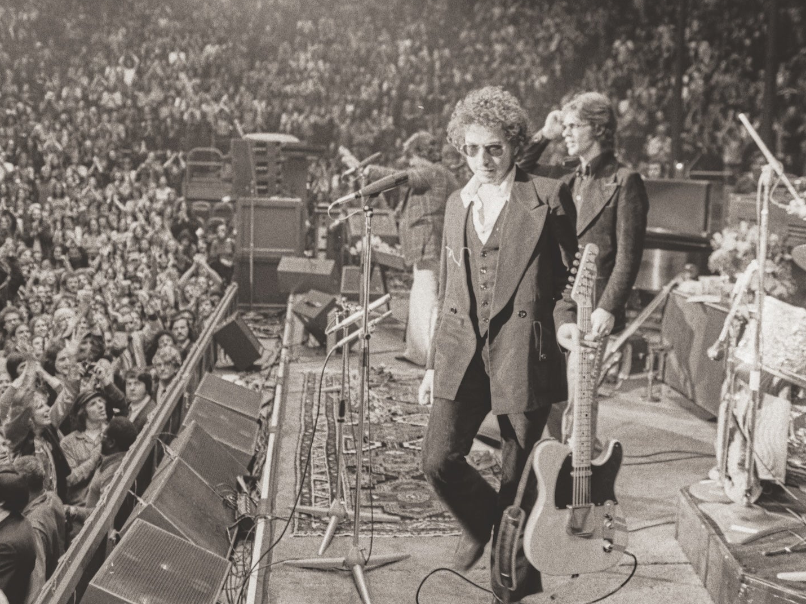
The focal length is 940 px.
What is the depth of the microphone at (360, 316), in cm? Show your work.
Opposite edges: (325, 333), (390, 297)
Actual size across the line of sight ≈ 25.7 cm
Size in pixels = √((390 − 325)² + (333 − 297)²) = 74 px
Distance from the camera = focal length × actual size ÷ size in pixels = 940 × 25.7 ÷ 74 = 326.5 cm
